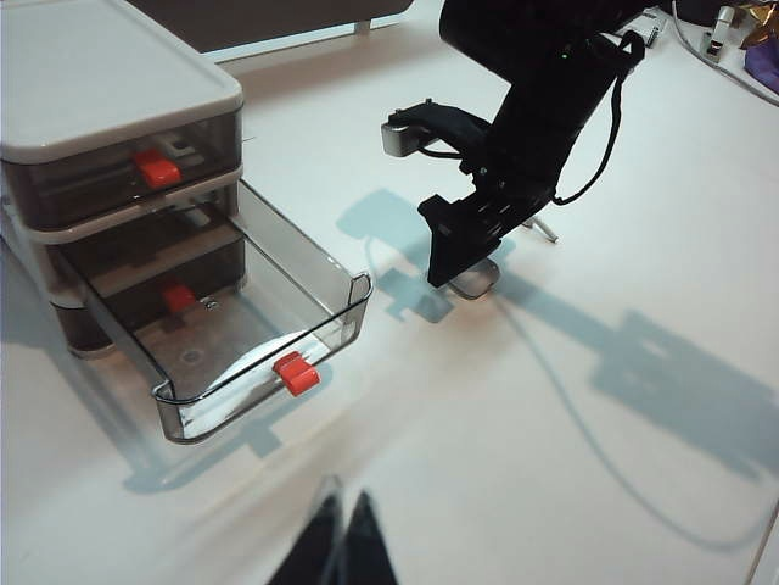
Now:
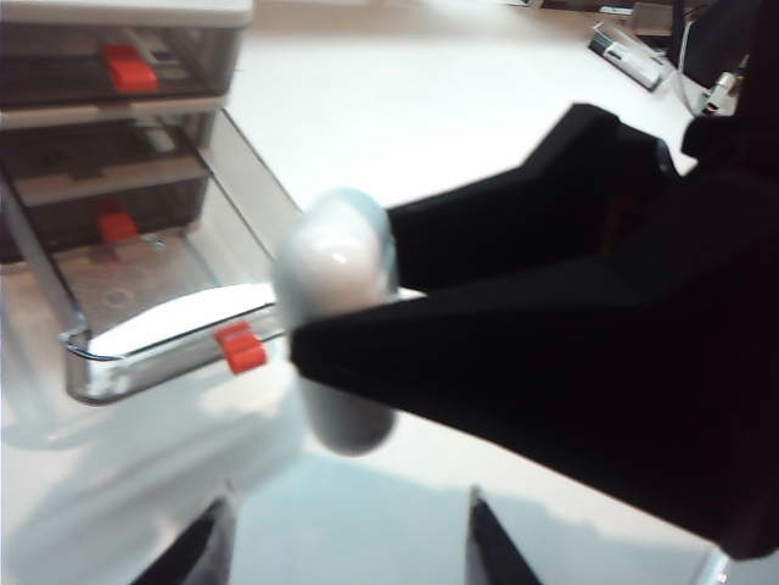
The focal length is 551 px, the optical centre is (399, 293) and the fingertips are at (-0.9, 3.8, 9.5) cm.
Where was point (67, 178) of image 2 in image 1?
[130, 267]
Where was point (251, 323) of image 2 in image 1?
[300, 351]
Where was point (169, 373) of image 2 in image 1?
[245, 406]
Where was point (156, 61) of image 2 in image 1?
[178, 152]
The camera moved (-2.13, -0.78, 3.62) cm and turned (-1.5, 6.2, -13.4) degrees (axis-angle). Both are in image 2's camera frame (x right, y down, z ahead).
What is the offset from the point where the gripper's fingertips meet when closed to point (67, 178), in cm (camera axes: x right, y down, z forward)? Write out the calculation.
Match in image 1: (130, 267)
Lens distortion: small
Corrected for the turn = (130, 267) rotated by (1.5, -6.2, 13.4) degrees = (68, 178)
Parallax in x = 68 - 67 = 1 px, too small to triangulate
Depth by eye ~ 28.7 cm
Right of the camera = (x - centre x) * depth / focal length = (67 - 399) * 28.7 / 551 = -17.3 cm
Down from the camera = (y - centre y) * depth / focal length = (178 - 293) * 28.7 / 551 = -6.0 cm
Offset = (right, down, depth) - fingertips = (-17.3, -6.0, 28.7) - (-0.9, 3.8, 9.5) = (-16.4, -9.8, 19.2) cm
Between the fingers? no
